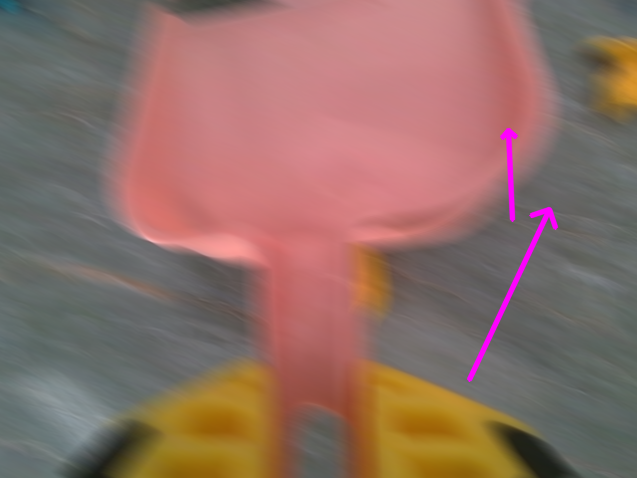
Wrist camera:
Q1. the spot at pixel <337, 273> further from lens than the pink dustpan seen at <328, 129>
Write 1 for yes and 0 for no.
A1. 0

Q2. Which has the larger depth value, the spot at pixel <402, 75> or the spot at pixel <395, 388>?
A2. The spot at pixel <402, 75>.

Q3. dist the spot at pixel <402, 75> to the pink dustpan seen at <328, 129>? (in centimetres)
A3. Approx. 3.6 centimetres.

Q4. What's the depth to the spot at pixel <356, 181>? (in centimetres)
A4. Approx. 14.4 centimetres.

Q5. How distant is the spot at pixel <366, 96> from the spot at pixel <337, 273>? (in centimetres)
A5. Approx. 8.2 centimetres.

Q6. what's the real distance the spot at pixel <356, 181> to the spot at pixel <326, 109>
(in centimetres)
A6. Approx. 3.4 centimetres.

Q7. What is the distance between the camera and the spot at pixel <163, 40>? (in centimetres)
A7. Approx. 17.0 centimetres.

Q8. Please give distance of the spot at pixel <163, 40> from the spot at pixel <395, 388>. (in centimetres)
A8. Approx. 17.1 centimetres.

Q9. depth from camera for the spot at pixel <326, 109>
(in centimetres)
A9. Approx. 15.5 centimetres.

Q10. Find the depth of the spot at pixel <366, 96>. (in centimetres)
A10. Approx. 15.2 centimetres.

